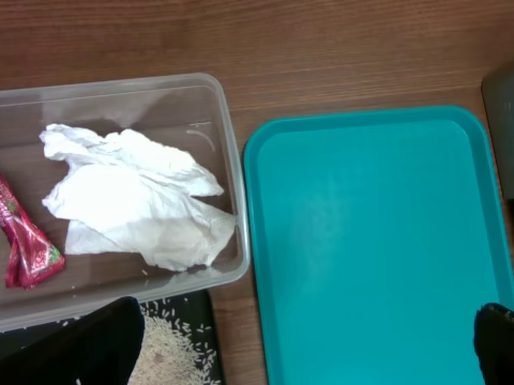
lateral correction for the red sauce packet located at (20, 229): Left
the red sauce packet located at (20, 229) approach-axis distance ahead of gripper: 8.2 inches
